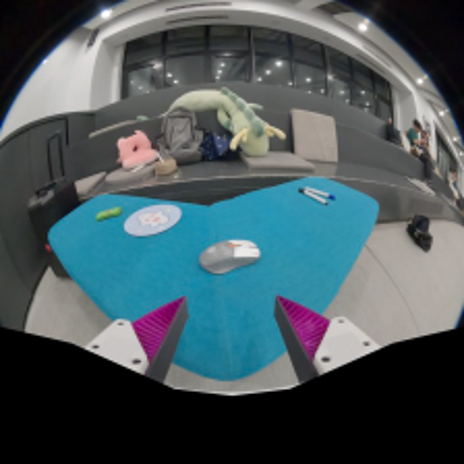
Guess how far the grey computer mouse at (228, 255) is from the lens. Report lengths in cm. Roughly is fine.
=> 36 centimeters
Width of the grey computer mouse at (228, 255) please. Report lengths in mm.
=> 60 millimeters
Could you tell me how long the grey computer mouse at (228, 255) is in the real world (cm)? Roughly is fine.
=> 12 centimeters
